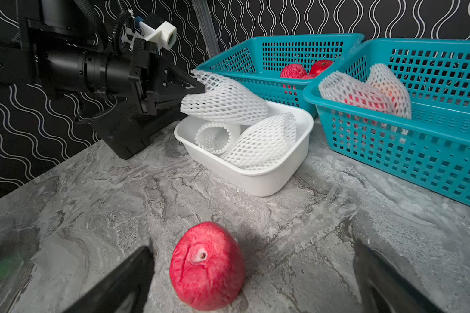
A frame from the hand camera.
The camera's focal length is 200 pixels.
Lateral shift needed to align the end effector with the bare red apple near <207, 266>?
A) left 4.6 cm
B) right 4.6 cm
A
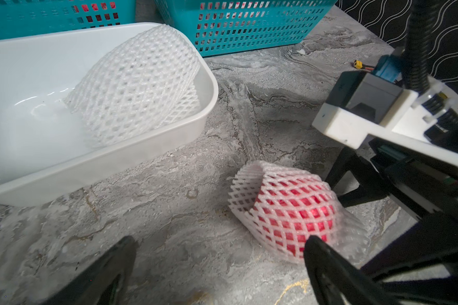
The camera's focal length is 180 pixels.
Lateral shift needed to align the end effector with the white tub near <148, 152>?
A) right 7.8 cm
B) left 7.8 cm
B
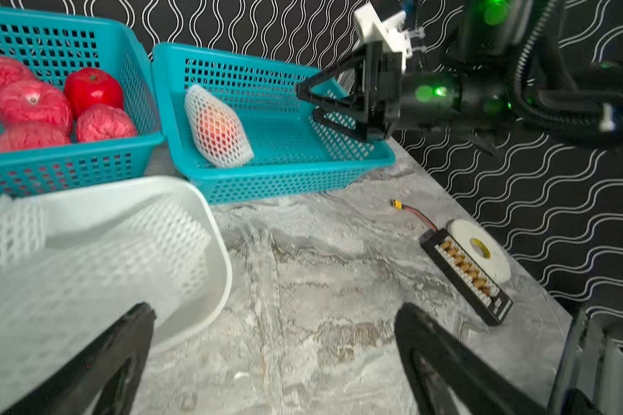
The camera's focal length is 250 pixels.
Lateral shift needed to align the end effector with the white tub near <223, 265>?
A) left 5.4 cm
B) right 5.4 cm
A
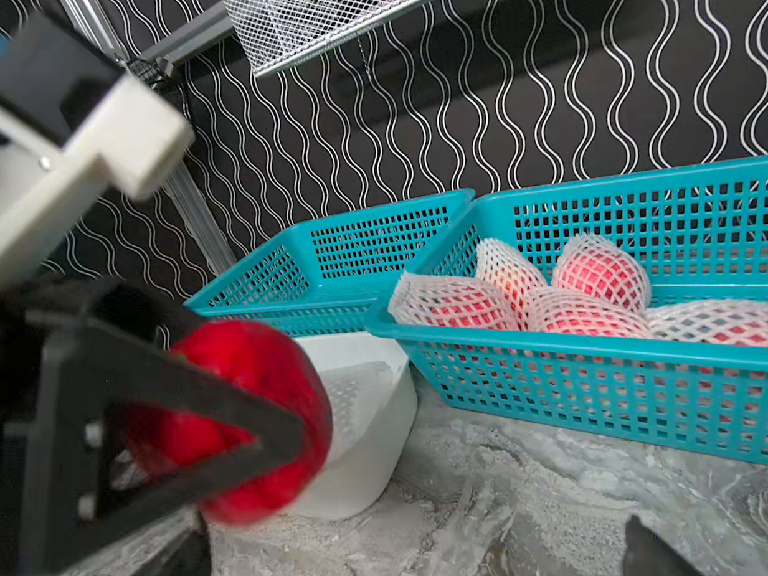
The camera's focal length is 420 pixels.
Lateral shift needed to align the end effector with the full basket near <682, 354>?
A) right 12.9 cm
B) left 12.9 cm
A
